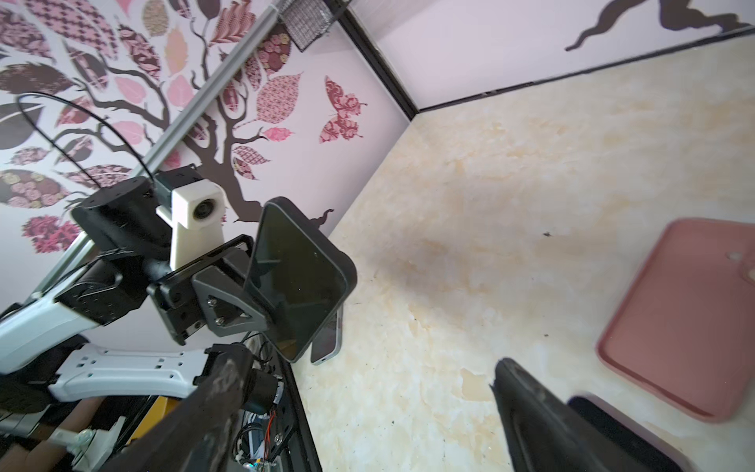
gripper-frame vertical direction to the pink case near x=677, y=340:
Down.
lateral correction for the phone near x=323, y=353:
Left.
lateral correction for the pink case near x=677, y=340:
Right.
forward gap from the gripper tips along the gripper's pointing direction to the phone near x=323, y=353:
271 millimetres.
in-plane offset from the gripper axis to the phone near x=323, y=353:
Left: 74 millimetres, then down: 326 millimetres.
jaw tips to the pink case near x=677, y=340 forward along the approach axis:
84 millimetres.
